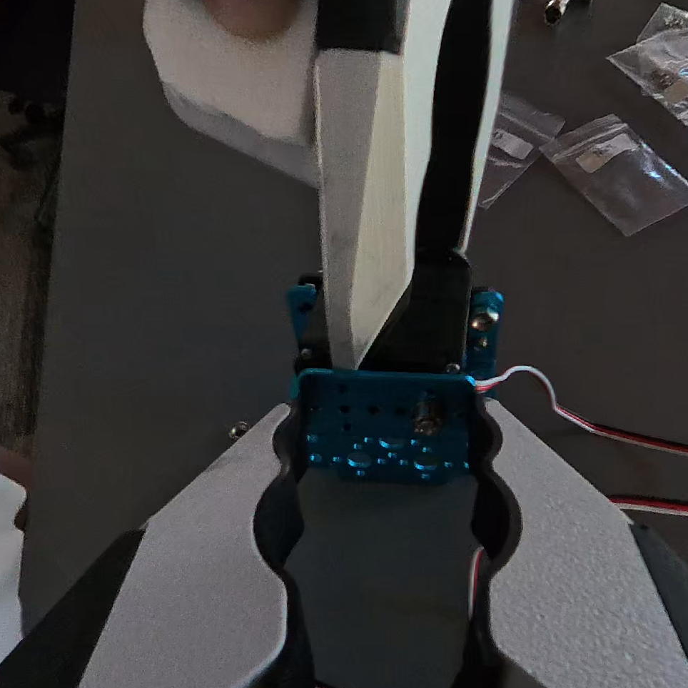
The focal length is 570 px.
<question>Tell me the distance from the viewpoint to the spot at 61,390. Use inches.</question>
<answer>Looks like 8.8 in.</answer>
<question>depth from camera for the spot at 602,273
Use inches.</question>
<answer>It's about 9.0 in away.</answer>
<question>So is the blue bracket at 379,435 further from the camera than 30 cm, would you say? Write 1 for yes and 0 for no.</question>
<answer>0</answer>
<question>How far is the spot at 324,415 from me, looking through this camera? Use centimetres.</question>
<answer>I'd estimate 14.3 cm.</answer>
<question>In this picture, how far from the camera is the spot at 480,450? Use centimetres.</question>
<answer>Depth: 12.0 cm.</answer>
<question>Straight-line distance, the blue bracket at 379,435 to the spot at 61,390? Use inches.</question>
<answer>Roughly 5.3 in in a straight line.</answer>
